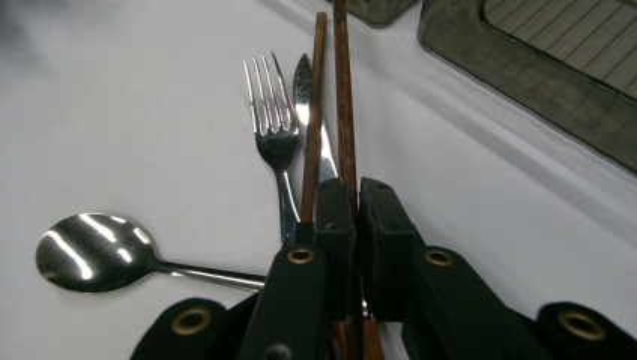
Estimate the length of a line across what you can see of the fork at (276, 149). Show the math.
True size ~ 2.3 cm
Opposite edges: (258, 152), (300, 146)
Size in the image = sqrt((300 - 258)**2 + (152 - 146)**2) = 42 px
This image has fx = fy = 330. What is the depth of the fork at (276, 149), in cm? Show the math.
Depth = focal length * true size / size in the image = 330 * 2.3 / 42 = 18.1 cm
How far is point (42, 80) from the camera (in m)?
0.226
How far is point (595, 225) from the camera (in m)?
0.132
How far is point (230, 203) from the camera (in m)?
0.161
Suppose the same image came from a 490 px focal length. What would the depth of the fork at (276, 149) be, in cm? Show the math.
Depth = focal length * true size / size in the image = 490 * 2.3 / 42 = 26.8 cm
